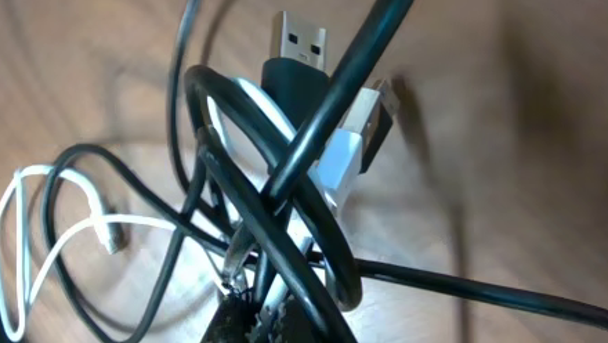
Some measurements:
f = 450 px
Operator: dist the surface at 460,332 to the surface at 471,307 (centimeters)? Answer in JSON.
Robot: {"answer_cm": 1.0}
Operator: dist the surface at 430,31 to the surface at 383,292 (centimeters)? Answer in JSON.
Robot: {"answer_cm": 10.1}
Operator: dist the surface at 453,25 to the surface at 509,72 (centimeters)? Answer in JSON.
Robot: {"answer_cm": 2.5}
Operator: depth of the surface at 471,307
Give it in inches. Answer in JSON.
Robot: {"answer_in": 6.7}
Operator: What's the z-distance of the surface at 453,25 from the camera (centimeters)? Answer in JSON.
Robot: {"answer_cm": 16.8}
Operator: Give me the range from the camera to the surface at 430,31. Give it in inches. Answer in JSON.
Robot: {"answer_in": 6.7}
